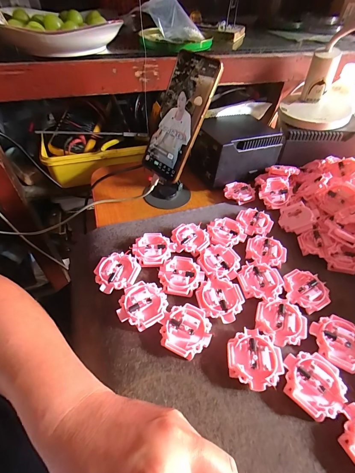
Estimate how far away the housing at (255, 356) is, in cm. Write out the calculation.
Edge pixels: (255, 329), (255, 391)
Actual span parallel to the image plane ≈ 6.3 cm
Span in the image = 391 − 329 = 62 px
Focal length ≈ 250 px
Depth = focal length × actual span / span in the image = 250 × 6.3 / 62 = 25.4 cm
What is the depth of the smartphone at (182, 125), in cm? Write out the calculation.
Edge pixels: (204, 55), (155, 174)
Actual span parallel to the image plane ≈ 18.5 cm
Span in the image = √((204 − 155)² + (174 − 55)²) = 129 px
Depth = focal length × actual span / span in the image = 250 × 18.5 / 129 = 35.9 cm
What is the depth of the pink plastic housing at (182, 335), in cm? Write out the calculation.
Edge pixels: (161, 320), (207, 347)
Actual span parallel to the image plane ≈ 5.7 cm
Span in the image = √((207 − 161)² + (347 − 320)²) = 53 px
Depth = focal length × actual span / span in the image = 250 × 5.7 / 53 = 26.9 cm
